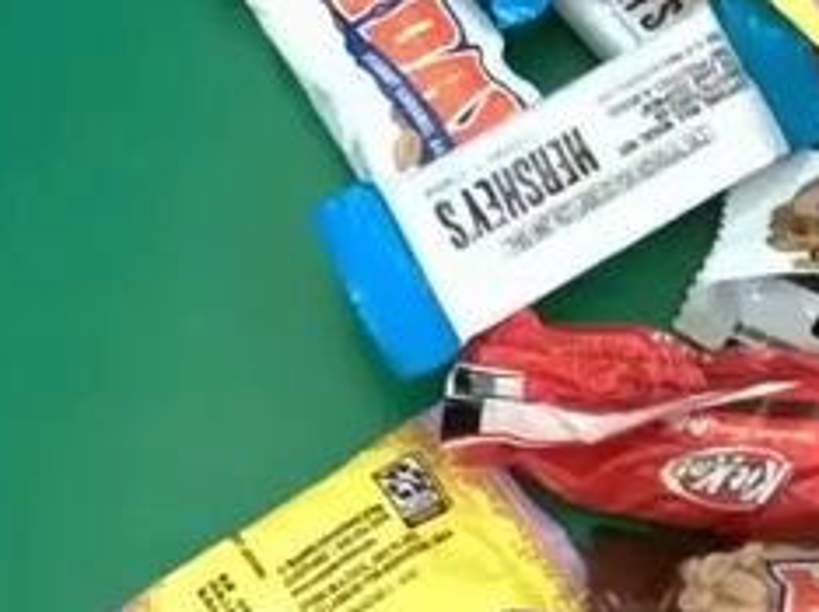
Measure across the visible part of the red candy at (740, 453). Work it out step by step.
True size ≈ 3.0 cm
Edge pixels: (730, 532), (754, 348)
Size in pixels = √((754 − 730)² + (532 − 348)²) = 186 px
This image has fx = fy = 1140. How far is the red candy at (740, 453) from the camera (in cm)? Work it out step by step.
Distance = focal length × true size / size in pixels = 1140 × 3.0 / 186 = 18.4 cm
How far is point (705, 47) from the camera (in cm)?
19.8
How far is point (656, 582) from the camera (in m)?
0.183
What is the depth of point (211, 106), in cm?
22.6
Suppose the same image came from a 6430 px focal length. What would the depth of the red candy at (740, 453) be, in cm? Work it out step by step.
Distance = focal length × true size / size in pixels = 6430 × 3.0 / 186 = 103.7 cm
